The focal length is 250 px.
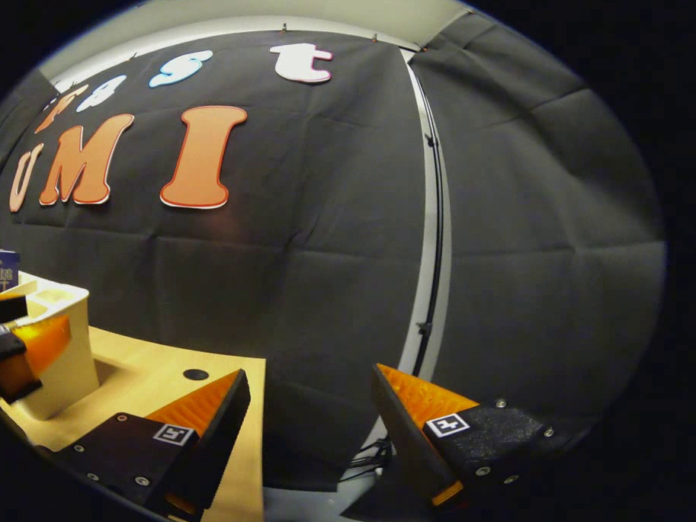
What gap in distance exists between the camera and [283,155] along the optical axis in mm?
476

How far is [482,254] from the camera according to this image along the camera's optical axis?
44.0 centimetres

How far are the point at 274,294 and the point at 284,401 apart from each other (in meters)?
0.328

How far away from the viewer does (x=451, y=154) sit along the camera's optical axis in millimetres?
497

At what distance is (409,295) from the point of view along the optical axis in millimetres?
542

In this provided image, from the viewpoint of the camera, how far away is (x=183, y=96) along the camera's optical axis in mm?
381

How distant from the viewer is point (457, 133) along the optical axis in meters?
0.475

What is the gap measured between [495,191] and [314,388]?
0.640 m

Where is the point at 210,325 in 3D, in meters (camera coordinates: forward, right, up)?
(0.466, -0.301, -0.167)

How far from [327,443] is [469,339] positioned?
54.1cm

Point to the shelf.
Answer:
(58, 358)

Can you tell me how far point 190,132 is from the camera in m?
0.396

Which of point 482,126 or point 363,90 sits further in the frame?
point 363,90

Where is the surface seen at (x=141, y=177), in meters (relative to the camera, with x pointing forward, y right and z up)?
(0.372, -0.449, 0.222)

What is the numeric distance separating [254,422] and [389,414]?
0.314 metres

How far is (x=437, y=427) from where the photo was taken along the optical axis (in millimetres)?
67

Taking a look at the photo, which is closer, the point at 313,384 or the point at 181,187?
the point at 181,187
